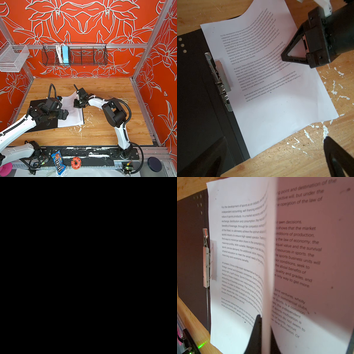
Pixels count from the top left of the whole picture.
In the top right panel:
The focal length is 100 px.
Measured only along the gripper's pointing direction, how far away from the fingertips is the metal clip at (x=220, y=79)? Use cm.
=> approximately 15.4 centimetres
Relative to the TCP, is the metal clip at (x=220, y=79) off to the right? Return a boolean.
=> false
